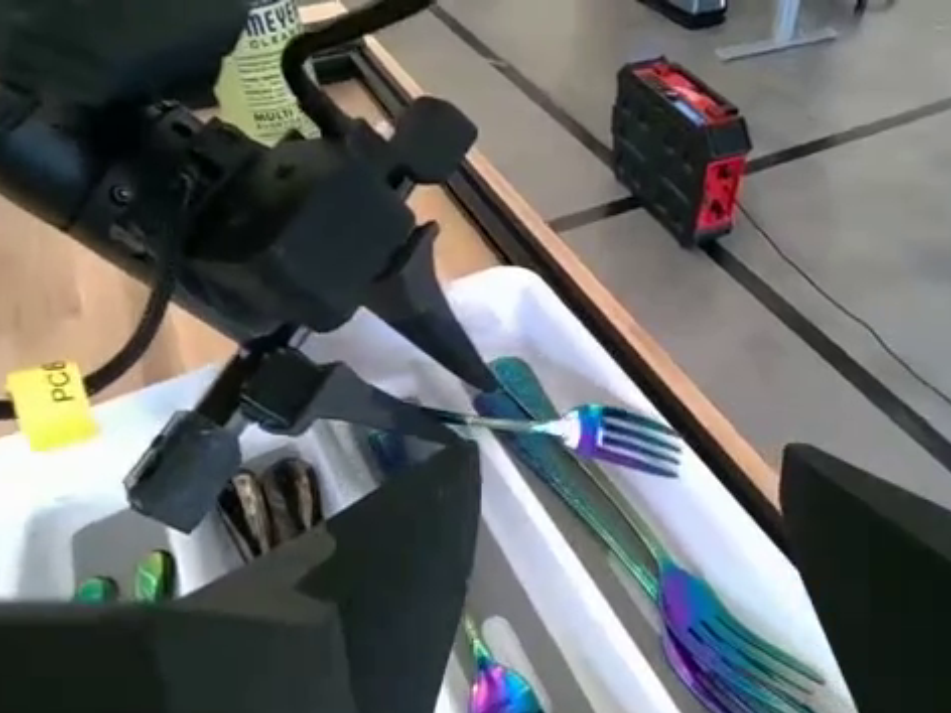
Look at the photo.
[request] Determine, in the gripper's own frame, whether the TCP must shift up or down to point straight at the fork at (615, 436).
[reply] down
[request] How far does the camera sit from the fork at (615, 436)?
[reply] 11.0 in
